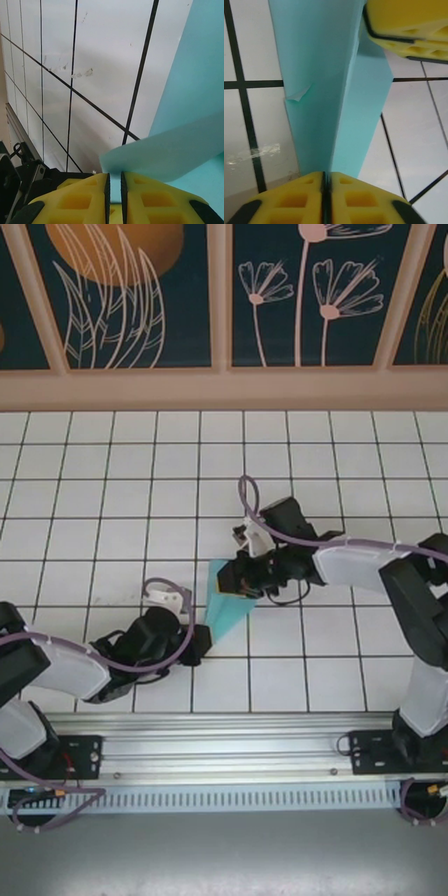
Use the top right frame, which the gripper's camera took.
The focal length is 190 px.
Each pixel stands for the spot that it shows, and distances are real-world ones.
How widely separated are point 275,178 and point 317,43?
0.291 feet

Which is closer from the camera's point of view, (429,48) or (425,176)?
(429,48)

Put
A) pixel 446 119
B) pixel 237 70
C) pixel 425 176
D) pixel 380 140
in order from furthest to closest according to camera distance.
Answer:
1. pixel 446 119
2. pixel 425 176
3. pixel 380 140
4. pixel 237 70

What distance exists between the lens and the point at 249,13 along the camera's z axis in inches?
3.88

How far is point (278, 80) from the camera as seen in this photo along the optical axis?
0.10 metres

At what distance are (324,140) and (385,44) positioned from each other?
61 millimetres

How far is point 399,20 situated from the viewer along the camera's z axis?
6.8 cm

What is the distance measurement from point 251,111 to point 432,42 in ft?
0.29

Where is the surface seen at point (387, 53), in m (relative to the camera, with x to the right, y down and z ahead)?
(0.049, -0.056, 0.178)

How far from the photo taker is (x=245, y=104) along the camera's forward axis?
8.6cm

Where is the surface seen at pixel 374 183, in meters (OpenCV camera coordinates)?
(0.026, 0.049, 0.127)

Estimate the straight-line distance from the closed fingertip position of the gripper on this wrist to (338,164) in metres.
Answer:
0.02

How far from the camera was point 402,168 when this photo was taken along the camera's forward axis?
0.492 feet

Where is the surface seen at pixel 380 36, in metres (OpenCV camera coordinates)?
(0.020, -0.034, 0.085)

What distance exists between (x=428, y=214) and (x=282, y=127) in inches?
5.66

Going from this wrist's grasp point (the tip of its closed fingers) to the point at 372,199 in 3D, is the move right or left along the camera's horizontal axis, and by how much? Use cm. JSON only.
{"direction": "right", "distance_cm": 1.8}

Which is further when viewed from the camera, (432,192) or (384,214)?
(432,192)

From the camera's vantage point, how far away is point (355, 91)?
136mm

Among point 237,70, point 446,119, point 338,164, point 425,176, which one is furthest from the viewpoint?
point 446,119

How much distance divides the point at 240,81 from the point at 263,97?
13 millimetres

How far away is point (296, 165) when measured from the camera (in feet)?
0.31

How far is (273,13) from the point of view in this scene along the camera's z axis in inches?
4.25

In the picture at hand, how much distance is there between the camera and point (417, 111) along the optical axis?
0.19 meters

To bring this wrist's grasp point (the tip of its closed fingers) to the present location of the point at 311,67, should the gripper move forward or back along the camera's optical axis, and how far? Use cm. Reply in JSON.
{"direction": "forward", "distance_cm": 2.4}

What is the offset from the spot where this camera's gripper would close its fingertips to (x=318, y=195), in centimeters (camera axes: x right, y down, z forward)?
(-0.2, -0.4, -2.6)

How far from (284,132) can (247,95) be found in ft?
0.09

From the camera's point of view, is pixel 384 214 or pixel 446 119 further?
pixel 446 119
